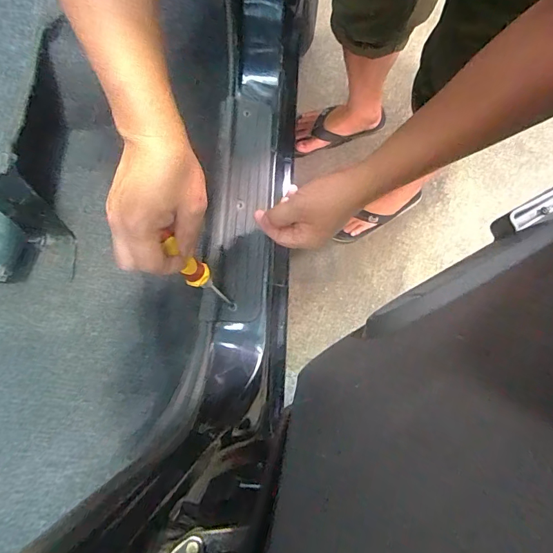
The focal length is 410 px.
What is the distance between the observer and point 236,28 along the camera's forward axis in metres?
0.578

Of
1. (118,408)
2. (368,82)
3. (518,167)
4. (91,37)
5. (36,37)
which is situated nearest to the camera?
(91,37)

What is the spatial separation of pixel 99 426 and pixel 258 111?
49.6 cm

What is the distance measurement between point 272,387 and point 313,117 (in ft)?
2.686

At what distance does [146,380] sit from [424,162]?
18.08 inches

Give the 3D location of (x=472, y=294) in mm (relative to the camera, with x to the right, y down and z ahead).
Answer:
(146, 12, 298)

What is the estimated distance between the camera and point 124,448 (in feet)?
1.890

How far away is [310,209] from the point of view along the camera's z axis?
0.437 metres

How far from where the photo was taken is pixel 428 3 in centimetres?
63.4

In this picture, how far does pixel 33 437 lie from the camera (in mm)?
583

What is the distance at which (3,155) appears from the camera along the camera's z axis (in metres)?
0.451

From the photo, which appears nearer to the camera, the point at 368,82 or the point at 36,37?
the point at 36,37

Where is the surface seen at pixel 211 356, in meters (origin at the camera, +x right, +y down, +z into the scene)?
(-0.083, 0.100, 0.555)

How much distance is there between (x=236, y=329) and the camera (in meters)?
0.569

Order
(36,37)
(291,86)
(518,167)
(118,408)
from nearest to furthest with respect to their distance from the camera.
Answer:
(36,37), (118,408), (291,86), (518,167)

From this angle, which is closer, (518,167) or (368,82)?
(368,82)

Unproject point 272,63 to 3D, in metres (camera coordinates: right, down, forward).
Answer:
(-0.005, -0.339, 0.607)

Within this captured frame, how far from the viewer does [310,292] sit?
1.037 meters

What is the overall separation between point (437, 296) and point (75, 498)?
0.525m

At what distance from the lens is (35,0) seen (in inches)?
18.58

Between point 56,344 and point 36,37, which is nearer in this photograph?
point 36,37

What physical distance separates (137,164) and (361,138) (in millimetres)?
822

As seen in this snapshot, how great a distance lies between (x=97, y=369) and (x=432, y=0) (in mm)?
789
